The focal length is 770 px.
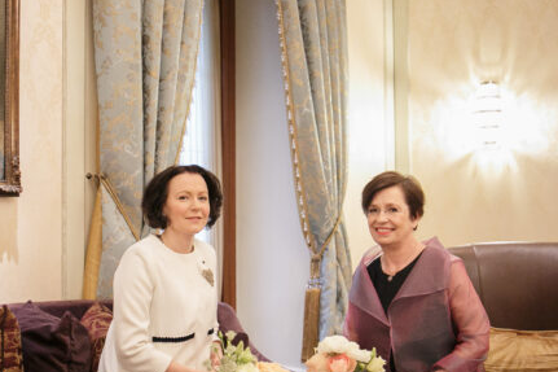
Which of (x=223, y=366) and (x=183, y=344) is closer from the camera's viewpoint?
(x=223, y=366)

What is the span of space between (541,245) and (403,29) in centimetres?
301

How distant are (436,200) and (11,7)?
11.7 ft

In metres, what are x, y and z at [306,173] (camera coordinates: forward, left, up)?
(4.78, -0.16, 0.08)

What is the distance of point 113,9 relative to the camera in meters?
3.38

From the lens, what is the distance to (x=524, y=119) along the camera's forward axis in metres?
5.41

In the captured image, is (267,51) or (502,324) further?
(267,51)

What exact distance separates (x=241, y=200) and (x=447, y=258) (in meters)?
2.61

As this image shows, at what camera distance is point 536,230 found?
5.33m

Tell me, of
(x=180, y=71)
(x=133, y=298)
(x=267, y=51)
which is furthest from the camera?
(x=267, y=51)

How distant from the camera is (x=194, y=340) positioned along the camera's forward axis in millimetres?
2579

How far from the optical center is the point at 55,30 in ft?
10.7

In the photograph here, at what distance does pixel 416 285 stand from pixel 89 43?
1.82 meters

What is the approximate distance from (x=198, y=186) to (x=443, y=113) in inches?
134

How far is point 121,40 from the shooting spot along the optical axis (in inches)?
134

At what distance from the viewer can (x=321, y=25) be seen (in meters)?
4.88

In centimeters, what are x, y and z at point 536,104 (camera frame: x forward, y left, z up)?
(536, -171, 54)

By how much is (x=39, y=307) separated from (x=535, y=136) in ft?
12.1

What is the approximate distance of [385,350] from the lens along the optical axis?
105 inches

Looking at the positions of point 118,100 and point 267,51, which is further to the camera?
point 267,51

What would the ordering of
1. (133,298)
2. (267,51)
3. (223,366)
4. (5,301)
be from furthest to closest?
(267,51) > (5,301) > (133,298) > (223,366)

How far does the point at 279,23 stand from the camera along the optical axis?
4712mm

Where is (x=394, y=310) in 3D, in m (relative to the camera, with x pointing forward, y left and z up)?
(2.63, -0.38, -0.41)
